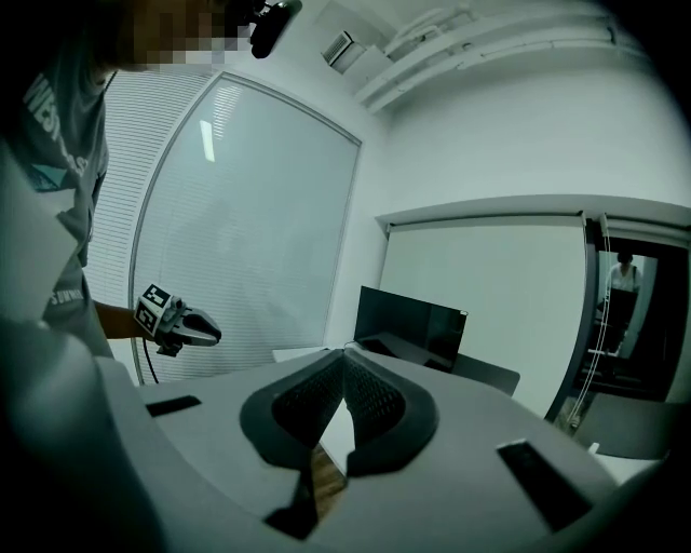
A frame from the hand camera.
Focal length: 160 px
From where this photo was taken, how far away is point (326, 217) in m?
1.040 metres
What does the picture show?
A fisheye view over a gripper's dark jaws in a white room, with a person in a printed T-shirt on the left holding another gripper, and a black screen in the background.
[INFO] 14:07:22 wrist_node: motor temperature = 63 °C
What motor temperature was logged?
63 °C
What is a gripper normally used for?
Grasping and holding objects.
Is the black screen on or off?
It looks off.
